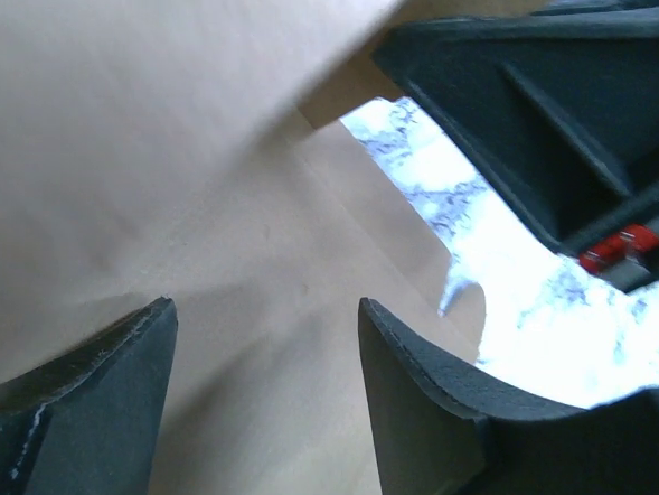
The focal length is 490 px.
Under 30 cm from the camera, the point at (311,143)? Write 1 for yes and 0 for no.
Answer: 1
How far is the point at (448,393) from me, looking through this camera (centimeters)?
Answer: 7.8 cm
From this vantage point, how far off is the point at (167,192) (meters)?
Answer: 0.164 m
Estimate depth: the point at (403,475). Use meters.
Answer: 0.095 m
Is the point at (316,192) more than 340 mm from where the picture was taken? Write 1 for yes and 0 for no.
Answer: 0
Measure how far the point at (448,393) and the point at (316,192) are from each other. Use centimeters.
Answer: 13.5 cm
